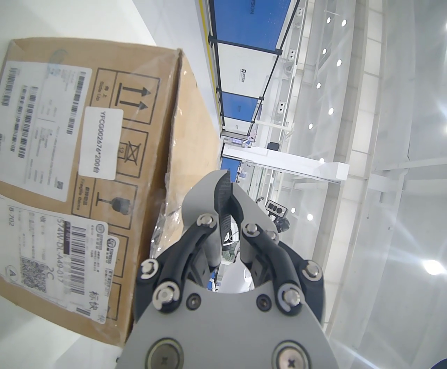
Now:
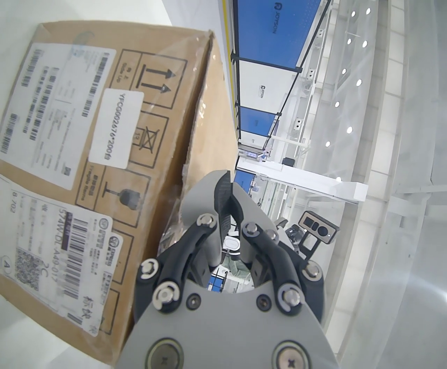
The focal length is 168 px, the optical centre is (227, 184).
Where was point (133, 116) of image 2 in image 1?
[115, 132]
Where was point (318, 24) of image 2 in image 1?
[297, 3]
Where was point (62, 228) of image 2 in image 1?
[62, 235]
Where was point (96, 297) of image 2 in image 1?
[101, 290]
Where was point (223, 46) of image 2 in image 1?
[199, 30]
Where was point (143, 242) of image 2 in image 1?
[137, 241]
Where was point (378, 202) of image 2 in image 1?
[358, 180]
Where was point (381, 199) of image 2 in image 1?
[362, 176]
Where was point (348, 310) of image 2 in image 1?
[335, 282]
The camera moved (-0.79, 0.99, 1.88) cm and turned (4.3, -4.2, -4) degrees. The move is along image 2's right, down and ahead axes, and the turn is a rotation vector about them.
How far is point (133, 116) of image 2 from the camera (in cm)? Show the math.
In image 1: (115, 132)
Lens distortion: too large to triangulate
Depth by eye ~ 9.9 cm
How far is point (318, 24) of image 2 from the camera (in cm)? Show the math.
In image 1: (297, 3)
Lens distortion: too large to triangulate
Depth by eye ~ 180.6 cm
